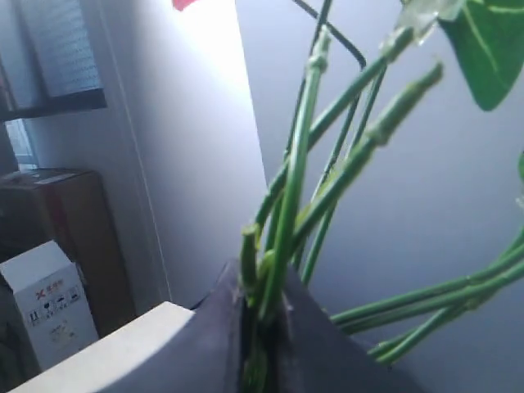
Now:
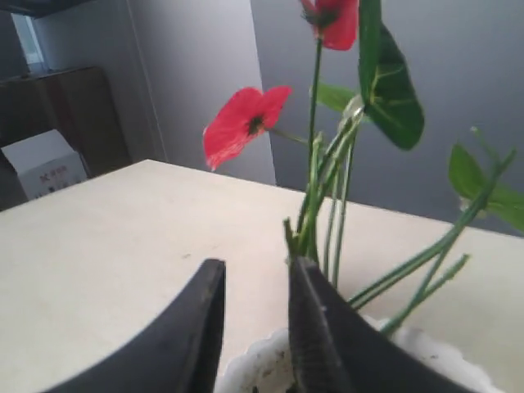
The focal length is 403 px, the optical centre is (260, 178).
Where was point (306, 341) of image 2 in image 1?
on the gripper
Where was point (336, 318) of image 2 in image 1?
on the gripper
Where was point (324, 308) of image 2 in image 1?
on the gripper
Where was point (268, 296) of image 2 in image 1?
out of view
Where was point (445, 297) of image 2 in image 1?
out of view
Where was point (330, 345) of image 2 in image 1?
on the gripper
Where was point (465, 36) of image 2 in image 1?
[482, 209]
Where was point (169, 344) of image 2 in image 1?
on the gripper
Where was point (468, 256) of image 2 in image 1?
out of view
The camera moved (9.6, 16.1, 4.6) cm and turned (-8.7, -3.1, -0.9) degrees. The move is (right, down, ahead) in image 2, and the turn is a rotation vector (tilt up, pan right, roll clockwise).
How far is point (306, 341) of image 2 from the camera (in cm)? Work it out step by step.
Same point in image 1: it moves with the camera, so can't triangulate
Depth by eye ≈ 9.7 cm
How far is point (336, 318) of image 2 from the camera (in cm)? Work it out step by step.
Same point in image 1: it moves with the camera, so can't triangulate
Depth by eye ≈ 8.3 cm
